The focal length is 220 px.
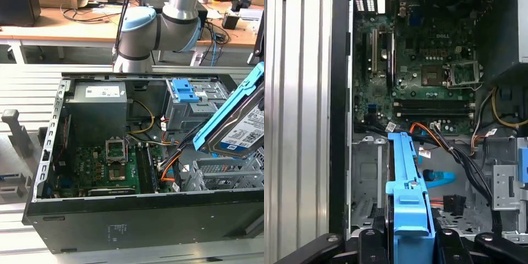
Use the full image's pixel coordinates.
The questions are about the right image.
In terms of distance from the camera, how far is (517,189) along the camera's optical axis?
292 millimetres

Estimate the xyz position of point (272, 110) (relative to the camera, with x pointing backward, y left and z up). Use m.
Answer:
(-0.450, 0.259, 0.046)

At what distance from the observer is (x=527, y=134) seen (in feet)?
1.406

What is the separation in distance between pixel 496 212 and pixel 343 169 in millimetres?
222

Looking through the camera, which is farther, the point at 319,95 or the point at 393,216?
the point at 319,95

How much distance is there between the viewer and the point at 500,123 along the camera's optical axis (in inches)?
16.40

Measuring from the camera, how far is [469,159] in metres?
0.372

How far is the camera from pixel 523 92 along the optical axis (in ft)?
1.485

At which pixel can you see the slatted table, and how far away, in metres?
(287, 165), 0.444 metres

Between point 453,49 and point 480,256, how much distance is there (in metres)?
0.418

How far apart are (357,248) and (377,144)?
0.195 meters

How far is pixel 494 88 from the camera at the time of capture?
43.5 cm

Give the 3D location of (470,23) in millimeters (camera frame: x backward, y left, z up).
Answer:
(-452, -155, 223)

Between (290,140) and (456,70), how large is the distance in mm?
368

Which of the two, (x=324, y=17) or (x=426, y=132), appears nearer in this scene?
(x=426, y=132)

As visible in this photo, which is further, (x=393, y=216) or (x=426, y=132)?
(x=426, y=132)

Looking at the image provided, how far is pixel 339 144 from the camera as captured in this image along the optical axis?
0.278m

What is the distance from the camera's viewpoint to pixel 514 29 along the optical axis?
1.045 ft
